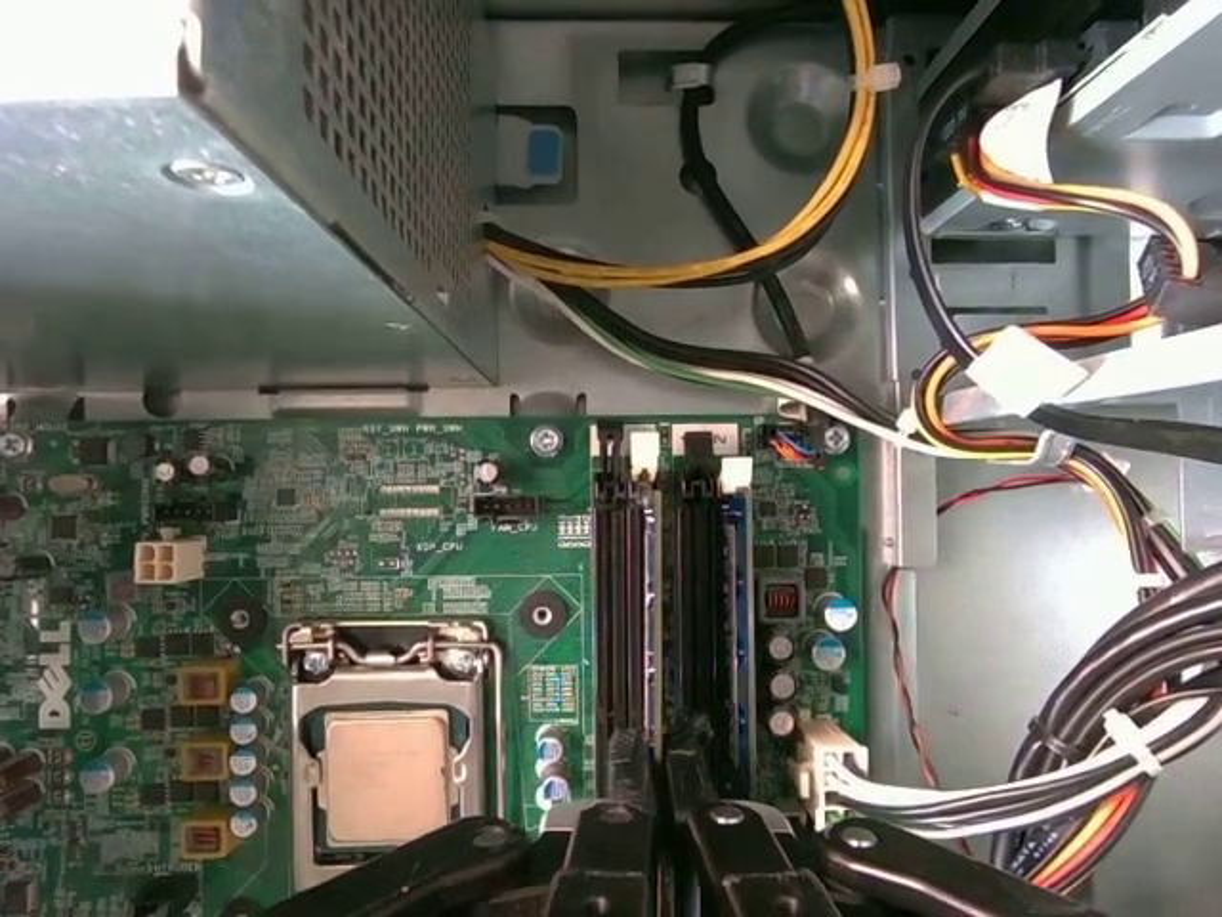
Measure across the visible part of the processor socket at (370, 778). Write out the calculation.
Real size ≈ 3.1 cm
Edges: (319, 778), (449, 778)
Apparent size = 449 - 319 = 130 px
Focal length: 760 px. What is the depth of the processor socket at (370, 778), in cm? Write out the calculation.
Depth = focal length * real size / apparent size = 760 * 3.1 / 130 = 18.1 cm
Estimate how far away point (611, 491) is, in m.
0.18
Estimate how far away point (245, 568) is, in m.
0.19
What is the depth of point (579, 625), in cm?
18.7
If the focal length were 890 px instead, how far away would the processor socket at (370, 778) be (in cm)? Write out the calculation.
Depth = focal length * real size / apparent size = 890 * 3.1 / 130 = 21.2 cm
